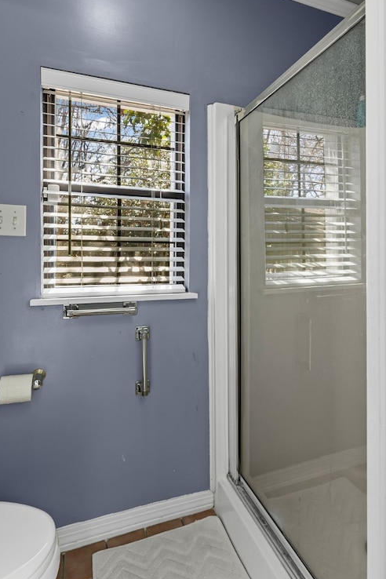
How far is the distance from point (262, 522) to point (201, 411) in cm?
49

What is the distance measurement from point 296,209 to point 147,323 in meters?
0.80

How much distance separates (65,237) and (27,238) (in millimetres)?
148

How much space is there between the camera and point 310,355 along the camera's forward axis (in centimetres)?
120

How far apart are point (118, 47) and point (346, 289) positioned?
4.35 ft

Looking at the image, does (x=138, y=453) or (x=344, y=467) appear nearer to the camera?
(x=344, y=467)

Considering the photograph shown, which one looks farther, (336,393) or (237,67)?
(237,67)

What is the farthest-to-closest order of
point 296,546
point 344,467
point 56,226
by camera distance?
point 56,226 → point 296,546 → point 344,467

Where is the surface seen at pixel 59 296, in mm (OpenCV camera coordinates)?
(-528, 22, 1537)

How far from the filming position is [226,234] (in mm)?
1711

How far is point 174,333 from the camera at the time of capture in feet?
5.66

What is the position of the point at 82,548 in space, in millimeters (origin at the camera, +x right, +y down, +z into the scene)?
(-431, 1007, 1614)

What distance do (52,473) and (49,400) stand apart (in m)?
0.28

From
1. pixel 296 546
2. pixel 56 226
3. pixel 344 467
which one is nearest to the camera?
pixel 344 467

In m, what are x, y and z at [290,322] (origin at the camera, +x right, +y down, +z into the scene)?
(0.33, 0.11, 1.29)

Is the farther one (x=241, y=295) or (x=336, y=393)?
(x=241, y=295)

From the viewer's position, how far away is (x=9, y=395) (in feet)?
4.55

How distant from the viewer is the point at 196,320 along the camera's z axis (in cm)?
176

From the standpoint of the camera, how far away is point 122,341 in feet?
5.37

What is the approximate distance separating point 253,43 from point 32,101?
108 centimetres

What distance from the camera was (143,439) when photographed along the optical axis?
5.62ft

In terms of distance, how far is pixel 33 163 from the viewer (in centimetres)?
143

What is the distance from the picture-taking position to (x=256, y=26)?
1761 millimetres
